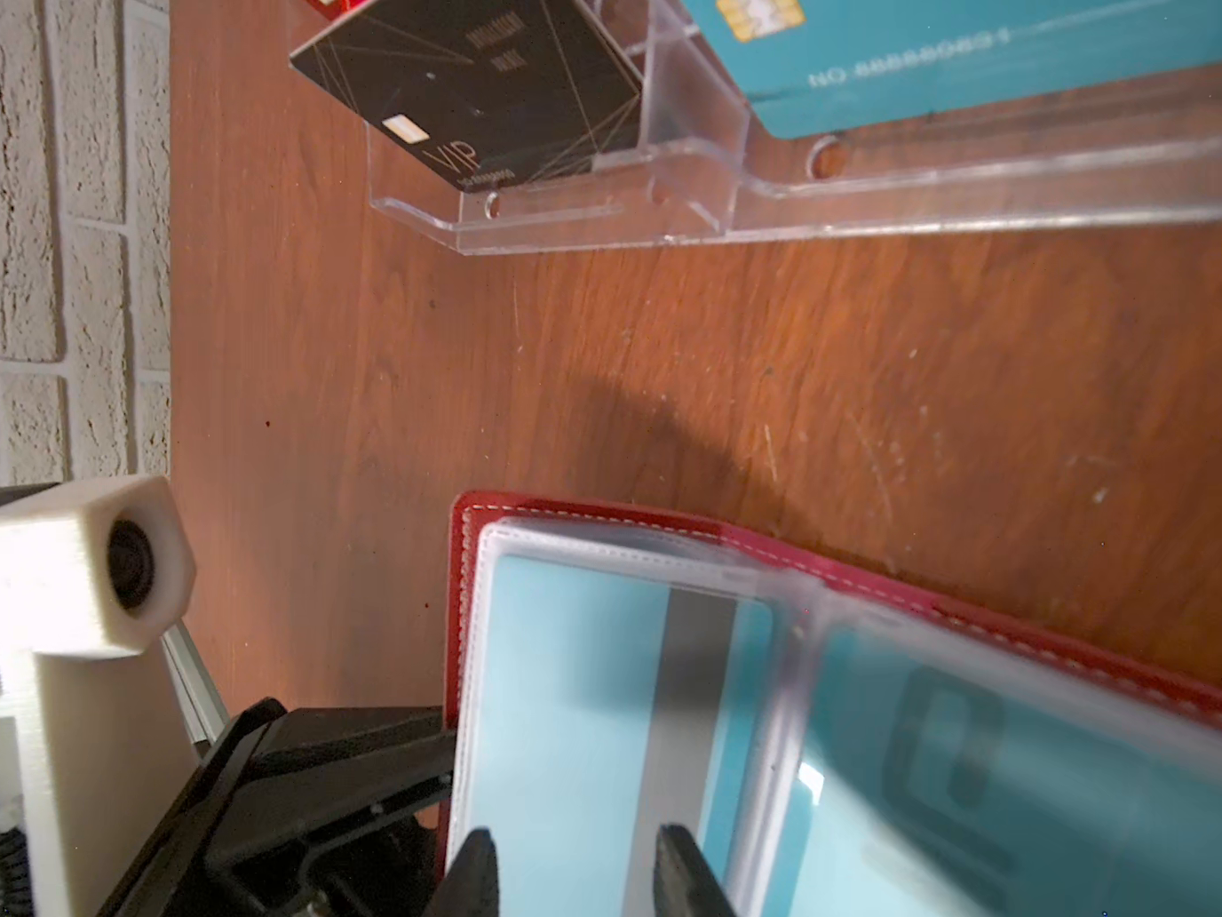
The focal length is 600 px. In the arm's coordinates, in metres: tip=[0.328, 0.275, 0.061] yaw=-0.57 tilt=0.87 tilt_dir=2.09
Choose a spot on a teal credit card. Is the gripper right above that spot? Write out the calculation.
Teal credit card: at (1049, 878)
Going straight down, the gripper lands at: (664, 798)
Offset right in the image ≈ 0.055 m
Offset up in the image ≈ 0.005 m (as if seen from straight overhead; perspective puts the point's pixel below the landing spot)
Image right, in the arm's axes = (cos(yaw), sin(yaw)) = (cos(-0.57), sin(-0.57)) = (0.842, -0.540)
Image up, in the arm's axes = (-sin(yaw), cos(yaw)) = (0.540, 0.842)
Move = offset right × image right + offset up × image up = 0.055 × (0.842, -0.540) + 0.005 × (0.540, 0.842) = (0.049, -0.025) m
Goal = tip + move = (0.328, 0.275) + (0.049, -0.025) = (0.377, 0.250) m
Length of the move = √(0.049² + (-0.025)²) = 0.055 m
Lined up (within 0.02 m)? 0.055 ≥ 0.02, so no
